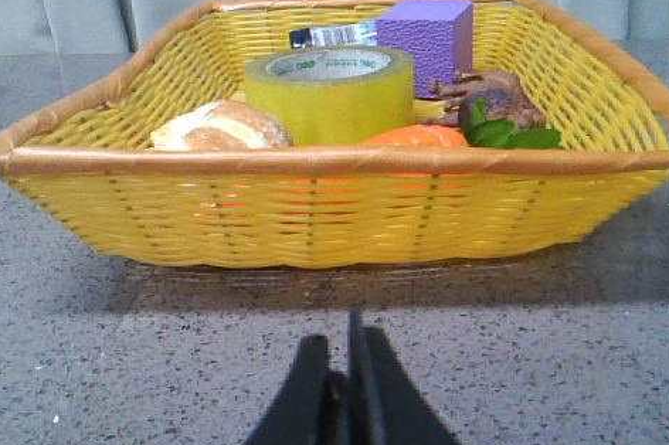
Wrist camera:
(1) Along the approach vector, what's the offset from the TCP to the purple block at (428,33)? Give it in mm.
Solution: It's 419 millimeters.
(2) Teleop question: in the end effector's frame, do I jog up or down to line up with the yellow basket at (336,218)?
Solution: Move down.
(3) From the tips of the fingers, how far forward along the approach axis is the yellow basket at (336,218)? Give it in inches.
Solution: About 6.1 inches, forward only.
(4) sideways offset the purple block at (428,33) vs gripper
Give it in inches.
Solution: Looks like 2.5 inches right.
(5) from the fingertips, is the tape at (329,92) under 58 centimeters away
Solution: yes
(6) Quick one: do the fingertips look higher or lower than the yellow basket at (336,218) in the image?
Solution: In the image, the fingertips appear lower than the yellow basket at (336,218).
